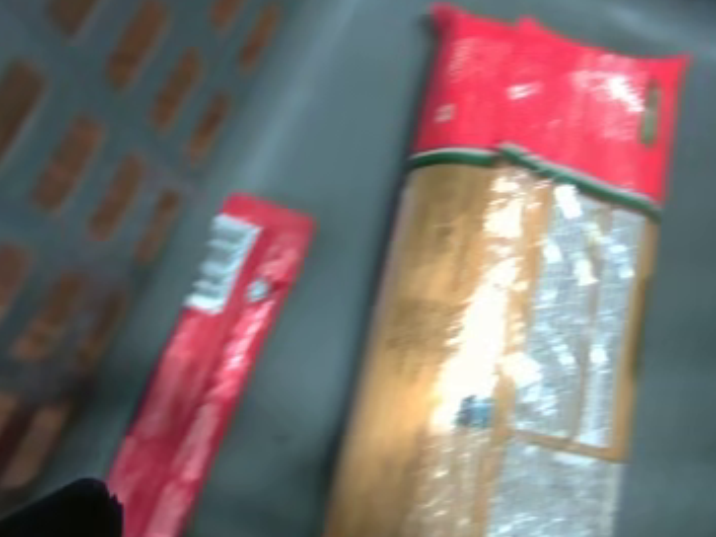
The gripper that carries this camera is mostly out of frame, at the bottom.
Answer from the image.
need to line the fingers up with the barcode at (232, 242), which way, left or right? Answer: Left
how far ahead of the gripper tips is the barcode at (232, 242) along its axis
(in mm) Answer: About 137 mm
